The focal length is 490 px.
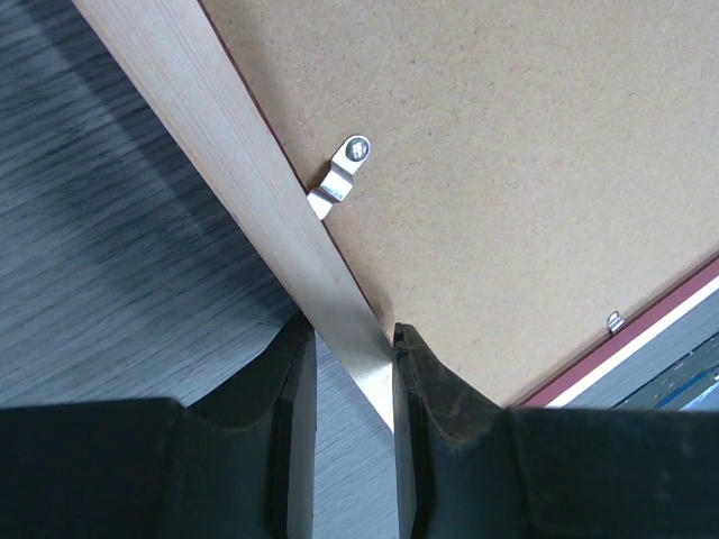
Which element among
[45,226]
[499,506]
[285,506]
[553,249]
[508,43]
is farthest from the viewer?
[553,249]

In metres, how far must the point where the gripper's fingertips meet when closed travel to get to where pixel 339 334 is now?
0.006

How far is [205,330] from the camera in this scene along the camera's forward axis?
0.445 ft

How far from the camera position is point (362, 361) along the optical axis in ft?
0.533

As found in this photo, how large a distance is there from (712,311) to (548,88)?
29.8 cm

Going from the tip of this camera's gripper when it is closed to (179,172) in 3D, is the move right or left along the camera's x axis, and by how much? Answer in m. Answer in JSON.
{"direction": "left", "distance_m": 0.039}

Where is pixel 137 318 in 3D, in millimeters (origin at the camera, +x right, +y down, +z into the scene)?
(-56, 12, 123)

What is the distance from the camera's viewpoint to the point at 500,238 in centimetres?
16.8

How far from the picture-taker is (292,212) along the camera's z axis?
11.7cm

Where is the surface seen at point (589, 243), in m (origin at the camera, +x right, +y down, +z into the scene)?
(0.094, -0.011, 0.197)

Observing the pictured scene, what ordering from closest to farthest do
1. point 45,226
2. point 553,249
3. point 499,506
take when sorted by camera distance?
point 499,506
point 45,226
point 553,249

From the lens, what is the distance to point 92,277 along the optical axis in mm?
111

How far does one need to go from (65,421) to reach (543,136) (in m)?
0.147

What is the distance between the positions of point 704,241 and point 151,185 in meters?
0.266

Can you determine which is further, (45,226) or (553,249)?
(553,249)

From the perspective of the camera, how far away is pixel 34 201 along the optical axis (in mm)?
96

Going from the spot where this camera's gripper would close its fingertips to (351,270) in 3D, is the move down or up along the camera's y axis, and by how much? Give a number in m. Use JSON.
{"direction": "up", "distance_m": 0.018}

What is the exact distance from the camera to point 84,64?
3.44 inches

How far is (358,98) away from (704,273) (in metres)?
0.248

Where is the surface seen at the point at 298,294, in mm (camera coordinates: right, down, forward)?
(-17, 7, 133)

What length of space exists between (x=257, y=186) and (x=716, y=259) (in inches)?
10.74

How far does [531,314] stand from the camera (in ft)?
0.685

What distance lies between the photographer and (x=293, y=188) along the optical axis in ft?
0.373

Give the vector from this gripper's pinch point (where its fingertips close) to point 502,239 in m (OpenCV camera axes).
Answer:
(0.051, -0.029, 0.020)

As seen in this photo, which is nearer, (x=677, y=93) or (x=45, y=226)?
(x=45, y=226)

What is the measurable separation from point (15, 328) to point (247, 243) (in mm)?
55

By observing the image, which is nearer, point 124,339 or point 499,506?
point 499,506
